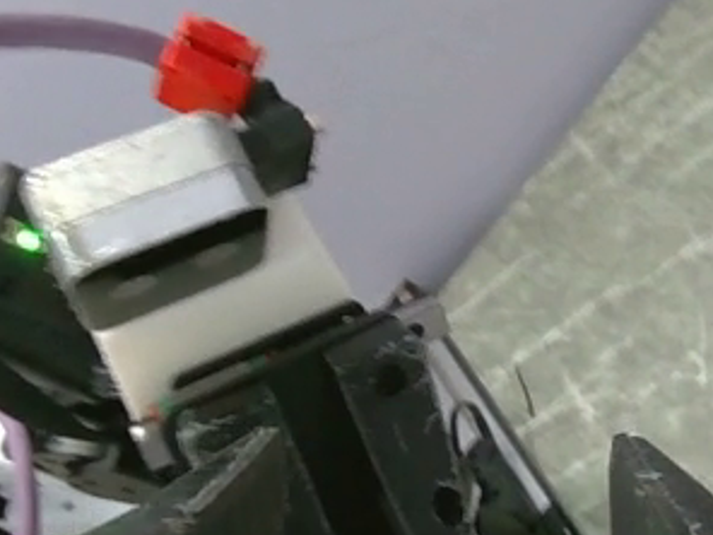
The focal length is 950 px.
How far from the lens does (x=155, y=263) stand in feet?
0.640

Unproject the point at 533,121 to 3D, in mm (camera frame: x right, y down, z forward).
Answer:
(144, -117, 764)

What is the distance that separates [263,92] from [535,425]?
46.6 cm

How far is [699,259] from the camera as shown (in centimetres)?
58.2

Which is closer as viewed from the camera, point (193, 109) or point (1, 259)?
point (193, 109)

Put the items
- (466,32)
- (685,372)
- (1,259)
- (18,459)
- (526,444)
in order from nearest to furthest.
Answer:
(1,259) → (18,459) → (685,372) → (526,444) → (466,32)

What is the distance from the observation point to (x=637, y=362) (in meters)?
0.584

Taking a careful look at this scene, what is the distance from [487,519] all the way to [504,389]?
112 mm

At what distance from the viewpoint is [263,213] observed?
19.3 cm

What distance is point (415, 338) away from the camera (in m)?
0.216

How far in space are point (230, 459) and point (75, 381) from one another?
162mm

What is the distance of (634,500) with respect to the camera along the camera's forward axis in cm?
11.7

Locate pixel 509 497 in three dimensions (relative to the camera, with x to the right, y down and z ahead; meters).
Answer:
(0.101, 0.153, 0.613)

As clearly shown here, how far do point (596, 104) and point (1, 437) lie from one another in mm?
506

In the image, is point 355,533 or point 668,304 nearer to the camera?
point 355,533

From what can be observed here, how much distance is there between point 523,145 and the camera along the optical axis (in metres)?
0.772

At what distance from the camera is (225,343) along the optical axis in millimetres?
226

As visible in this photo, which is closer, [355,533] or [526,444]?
[355,533]

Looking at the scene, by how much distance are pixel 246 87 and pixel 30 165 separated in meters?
0.520

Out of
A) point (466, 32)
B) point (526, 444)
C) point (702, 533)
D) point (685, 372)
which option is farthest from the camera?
point (466, 32)

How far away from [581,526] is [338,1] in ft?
1.293

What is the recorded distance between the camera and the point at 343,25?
691 millimetres

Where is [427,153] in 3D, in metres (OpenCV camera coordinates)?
(0.057, -0.090, 0.755)
